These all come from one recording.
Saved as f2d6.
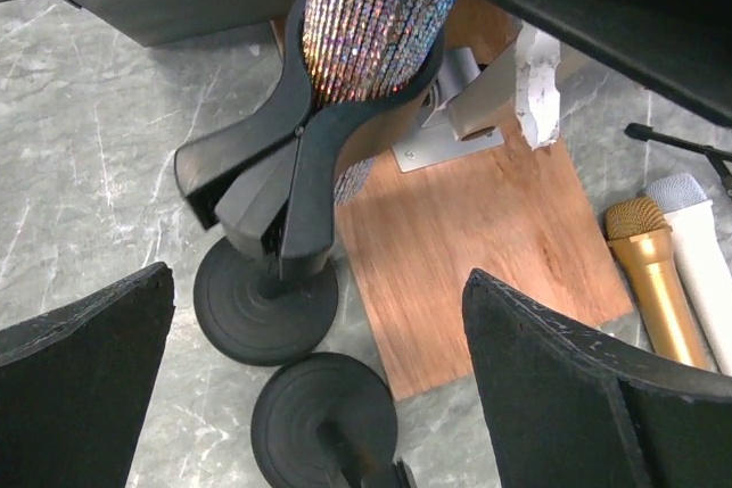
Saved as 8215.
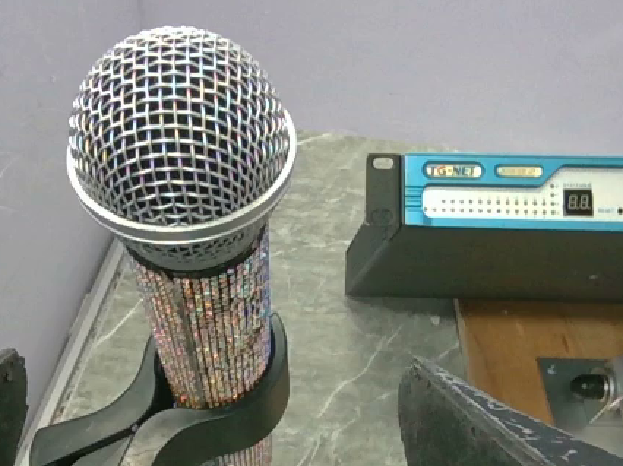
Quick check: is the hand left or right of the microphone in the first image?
left
